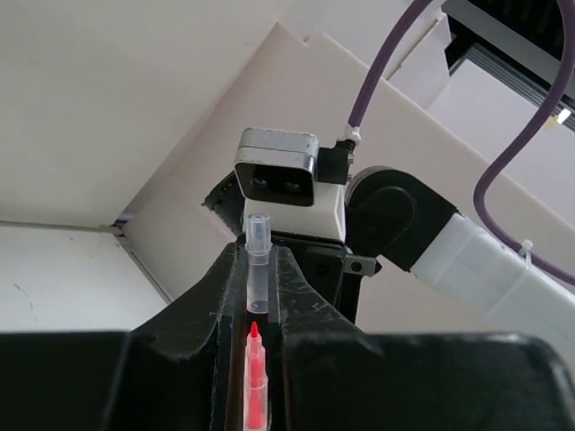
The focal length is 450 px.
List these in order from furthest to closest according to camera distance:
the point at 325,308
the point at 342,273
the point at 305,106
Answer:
the point at 305,106 → the point at 342,273 → the point at 325,308

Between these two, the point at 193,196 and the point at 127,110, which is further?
the point at 193,196

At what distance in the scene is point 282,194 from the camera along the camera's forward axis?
0.801 ft

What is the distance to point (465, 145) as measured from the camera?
69.5 cm

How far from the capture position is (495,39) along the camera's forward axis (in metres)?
3.53

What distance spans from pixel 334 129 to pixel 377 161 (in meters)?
0.10

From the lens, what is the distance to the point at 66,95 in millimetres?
581

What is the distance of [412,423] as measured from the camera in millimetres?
31

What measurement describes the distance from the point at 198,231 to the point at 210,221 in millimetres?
34

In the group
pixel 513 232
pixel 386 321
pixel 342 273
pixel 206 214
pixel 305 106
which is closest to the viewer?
pixel 342 273

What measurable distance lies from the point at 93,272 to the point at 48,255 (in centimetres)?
7.4

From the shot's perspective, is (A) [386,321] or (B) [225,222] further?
(A) [386,321]

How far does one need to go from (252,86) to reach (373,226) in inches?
24.23

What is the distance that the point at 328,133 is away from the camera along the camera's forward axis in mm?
784

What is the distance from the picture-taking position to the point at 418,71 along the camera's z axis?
1631mm

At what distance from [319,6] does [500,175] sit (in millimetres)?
478

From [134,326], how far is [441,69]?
5.260 feet

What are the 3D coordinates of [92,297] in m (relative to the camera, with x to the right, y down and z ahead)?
(-0.289, 0.122, 0.658)

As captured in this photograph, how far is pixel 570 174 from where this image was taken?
5.817 ft

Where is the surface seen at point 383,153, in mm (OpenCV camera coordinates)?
(159, -102, 743)

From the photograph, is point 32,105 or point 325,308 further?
point 32,105

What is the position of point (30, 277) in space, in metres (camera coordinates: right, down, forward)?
(-0.347, 0.083, 0.595)

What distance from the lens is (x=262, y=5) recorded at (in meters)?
0.72
